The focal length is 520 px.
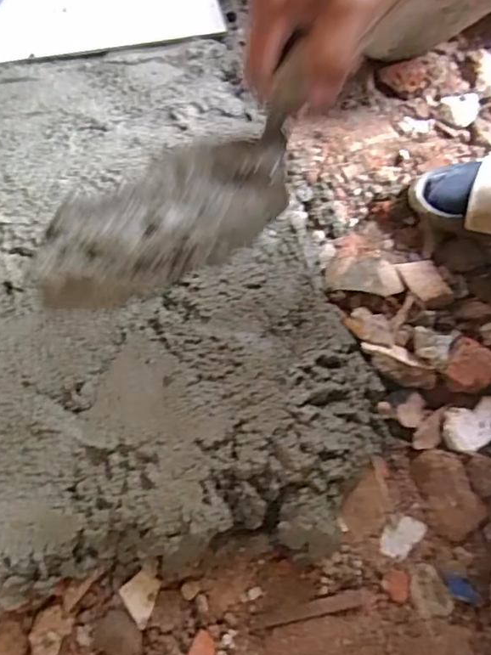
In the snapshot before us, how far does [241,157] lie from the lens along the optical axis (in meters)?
0.313

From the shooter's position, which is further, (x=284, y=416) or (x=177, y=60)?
(x=177, y=60)

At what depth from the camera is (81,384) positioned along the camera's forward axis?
1.652 feet

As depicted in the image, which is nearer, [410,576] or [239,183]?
[239,183]

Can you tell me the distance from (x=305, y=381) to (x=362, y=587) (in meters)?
0.183

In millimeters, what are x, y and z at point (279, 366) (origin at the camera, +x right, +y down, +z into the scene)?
(27, 34, 521)

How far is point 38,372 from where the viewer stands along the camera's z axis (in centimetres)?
49.4

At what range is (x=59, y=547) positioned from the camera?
0.444 m

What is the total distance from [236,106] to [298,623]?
1.821ft

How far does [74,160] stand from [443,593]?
1.888 ft

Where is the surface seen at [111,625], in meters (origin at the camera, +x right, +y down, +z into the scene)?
(-0.116, 0.246, 0.453)

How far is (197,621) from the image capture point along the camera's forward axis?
1.600ft

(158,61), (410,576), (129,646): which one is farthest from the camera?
(158,61)

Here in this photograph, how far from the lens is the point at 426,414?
0.565 m

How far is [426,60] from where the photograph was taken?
714mm

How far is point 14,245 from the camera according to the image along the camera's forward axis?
21.28 inches

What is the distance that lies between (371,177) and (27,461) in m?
0.507

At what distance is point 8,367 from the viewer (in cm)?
49.3

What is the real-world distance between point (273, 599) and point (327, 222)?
0.390 metres

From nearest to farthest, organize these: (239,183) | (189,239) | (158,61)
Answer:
(189,239) < (239,183) < (158,61)

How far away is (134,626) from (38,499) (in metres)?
0.131

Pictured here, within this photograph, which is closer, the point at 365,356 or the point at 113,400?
the point at 113,400

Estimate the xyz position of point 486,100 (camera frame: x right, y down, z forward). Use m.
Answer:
(0.308, -0.303, 0.713)
